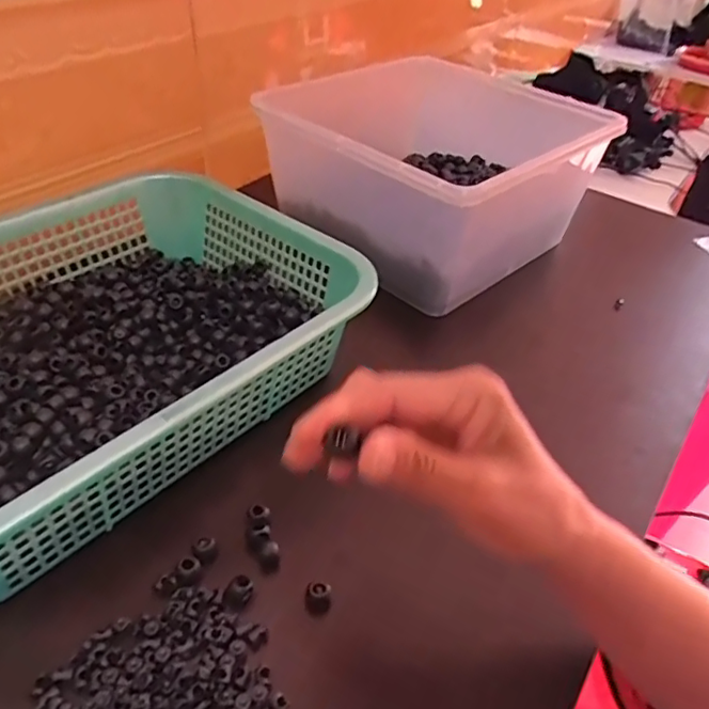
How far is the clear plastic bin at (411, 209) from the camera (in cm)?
70.7
